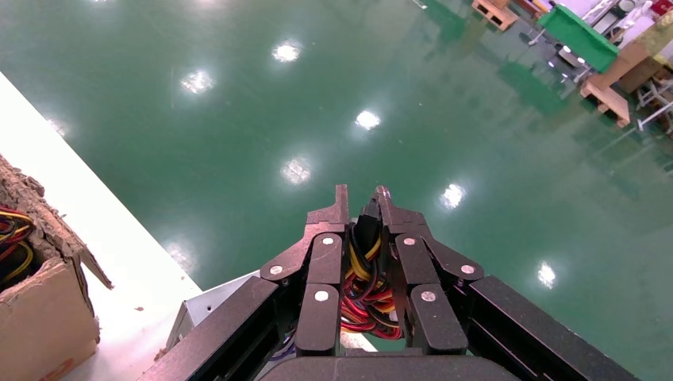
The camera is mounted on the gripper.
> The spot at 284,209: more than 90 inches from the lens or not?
Nope
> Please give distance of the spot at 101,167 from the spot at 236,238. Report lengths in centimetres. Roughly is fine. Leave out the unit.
62
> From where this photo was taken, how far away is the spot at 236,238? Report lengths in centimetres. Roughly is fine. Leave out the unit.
152
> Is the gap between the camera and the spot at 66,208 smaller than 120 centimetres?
Yep
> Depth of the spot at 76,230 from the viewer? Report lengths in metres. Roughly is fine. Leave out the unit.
0.52
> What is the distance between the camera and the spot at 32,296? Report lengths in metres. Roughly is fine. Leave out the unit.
0.25
